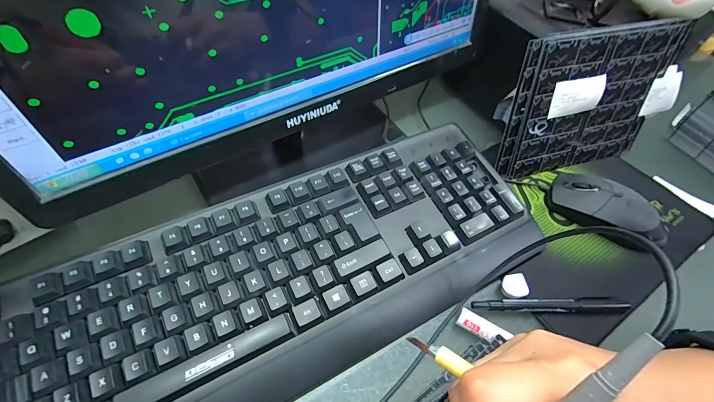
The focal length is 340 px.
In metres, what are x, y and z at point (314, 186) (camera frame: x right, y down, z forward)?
(-0.039, -0.013, 0.302)

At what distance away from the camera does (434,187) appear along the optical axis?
0.318 metres

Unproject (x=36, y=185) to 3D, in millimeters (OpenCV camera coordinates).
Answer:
(-212, -10, 221)

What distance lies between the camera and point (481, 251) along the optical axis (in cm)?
30.0

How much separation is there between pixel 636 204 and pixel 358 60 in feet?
0.989

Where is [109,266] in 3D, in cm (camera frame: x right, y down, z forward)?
(-18.1, 4.8, 24.6)

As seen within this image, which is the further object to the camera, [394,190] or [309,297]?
[394,190]

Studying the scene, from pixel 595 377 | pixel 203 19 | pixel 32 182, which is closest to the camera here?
pixel 595 377

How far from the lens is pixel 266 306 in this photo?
0.246 m

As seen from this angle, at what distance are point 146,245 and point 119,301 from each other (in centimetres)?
4.3

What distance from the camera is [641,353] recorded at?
0.393ft

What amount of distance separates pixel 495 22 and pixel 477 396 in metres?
0.375

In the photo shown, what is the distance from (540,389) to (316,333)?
15.9cm

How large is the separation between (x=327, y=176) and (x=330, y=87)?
0.081 m

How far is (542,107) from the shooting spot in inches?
13.21

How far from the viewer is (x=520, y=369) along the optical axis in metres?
0.145

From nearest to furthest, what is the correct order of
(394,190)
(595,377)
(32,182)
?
(595,377), (32,182), (394,190)

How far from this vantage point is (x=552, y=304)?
290mm

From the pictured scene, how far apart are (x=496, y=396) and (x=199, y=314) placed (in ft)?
0.643

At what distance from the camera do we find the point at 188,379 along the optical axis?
21.7 cm

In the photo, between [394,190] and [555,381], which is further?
[394,190]

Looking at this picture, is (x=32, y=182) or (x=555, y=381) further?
(x=32, y=182)

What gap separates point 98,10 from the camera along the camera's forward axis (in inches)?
20.33
